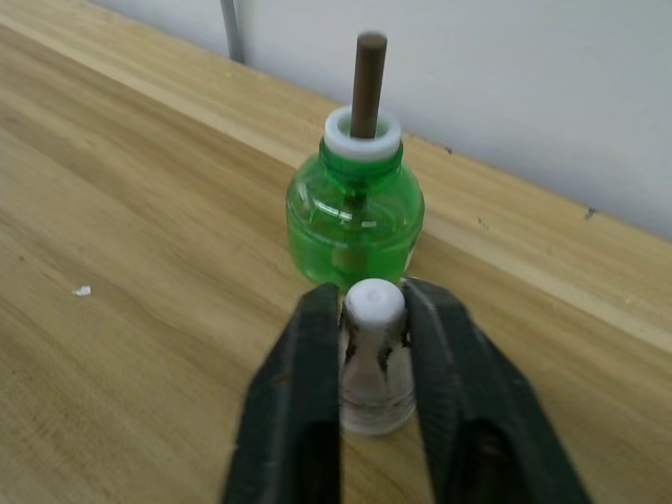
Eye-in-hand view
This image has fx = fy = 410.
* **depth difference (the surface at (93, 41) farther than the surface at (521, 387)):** 18.3 cm
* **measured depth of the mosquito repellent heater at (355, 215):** 11.3 cm
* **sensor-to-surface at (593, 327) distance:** 13.6 cm
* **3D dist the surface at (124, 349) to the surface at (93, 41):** 21.7 cm
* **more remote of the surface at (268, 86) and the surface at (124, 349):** the surface at (268, 86)
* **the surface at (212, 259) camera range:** 14.7 cm
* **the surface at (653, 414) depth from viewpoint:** 11.8 cm
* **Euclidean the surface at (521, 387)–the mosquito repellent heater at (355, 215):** 6.2 cm
